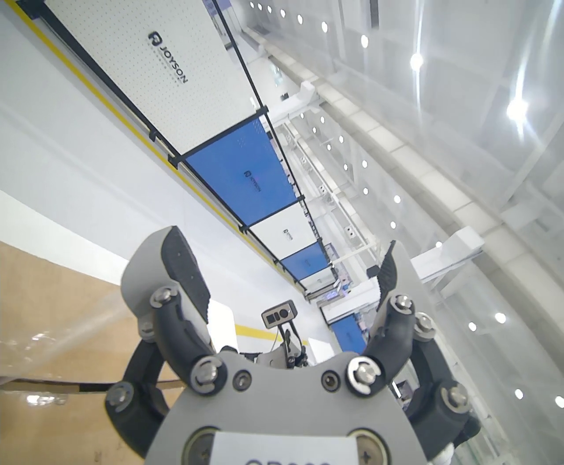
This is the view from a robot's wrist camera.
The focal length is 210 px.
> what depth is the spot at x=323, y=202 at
6.84 metres
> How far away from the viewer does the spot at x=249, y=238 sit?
3.70 metres
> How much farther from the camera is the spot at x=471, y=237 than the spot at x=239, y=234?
0.72 metres
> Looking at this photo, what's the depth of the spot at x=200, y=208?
2.43 metres
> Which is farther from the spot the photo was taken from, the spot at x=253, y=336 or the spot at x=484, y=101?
the spot at x=484, y=101
